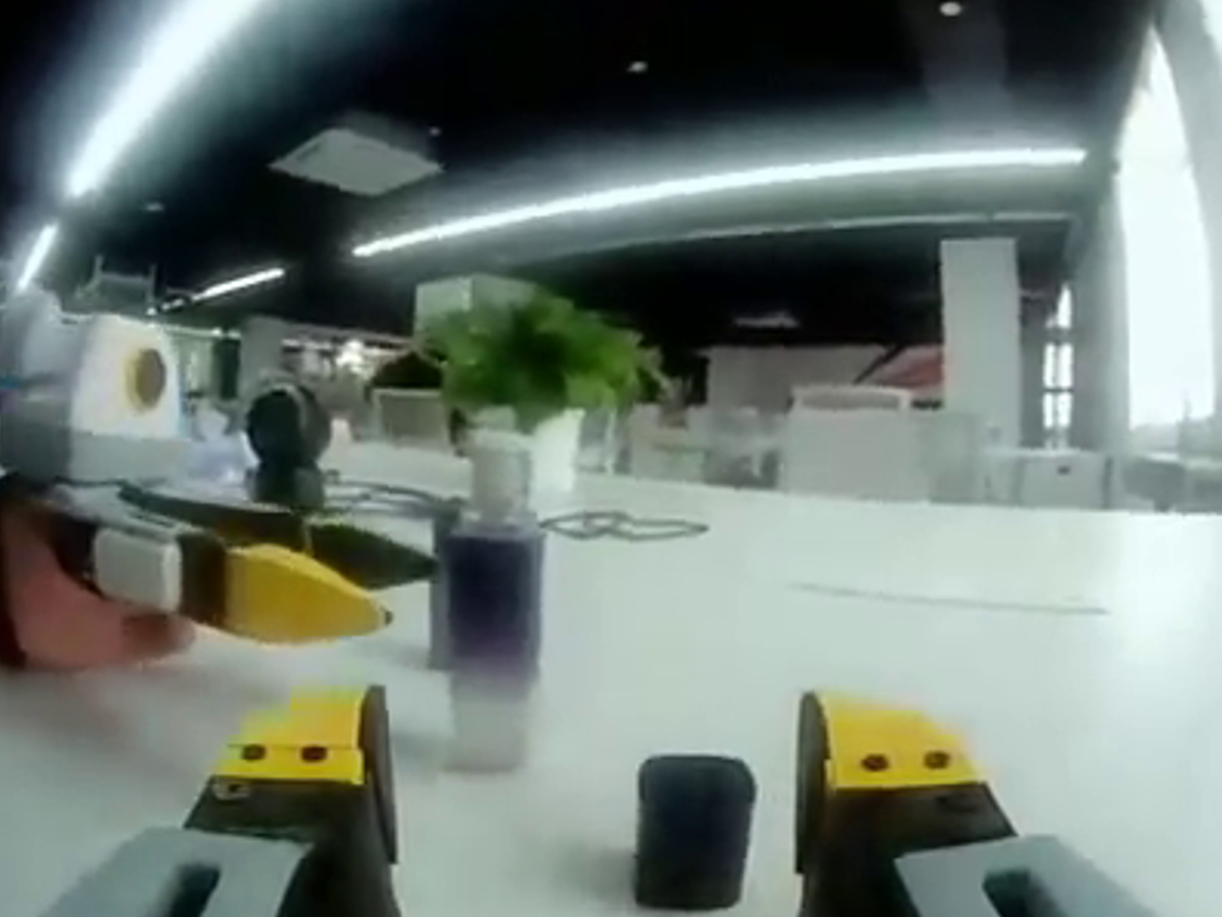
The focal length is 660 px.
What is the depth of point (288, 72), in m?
3.111
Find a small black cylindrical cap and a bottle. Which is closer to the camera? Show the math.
Small black cylindrical cap: pixel (698, 798), depth ≈ 13.6 cm
Bottle: pixel (495, 548), depth ≈ 20.1 cm
Depths: 13.6 < 20.1
Closer to the camera: small black cylindrical cap
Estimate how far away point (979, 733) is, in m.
0.219
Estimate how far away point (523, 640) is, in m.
0.204
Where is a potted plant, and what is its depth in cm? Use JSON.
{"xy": [535, 362], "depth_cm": 95.8}
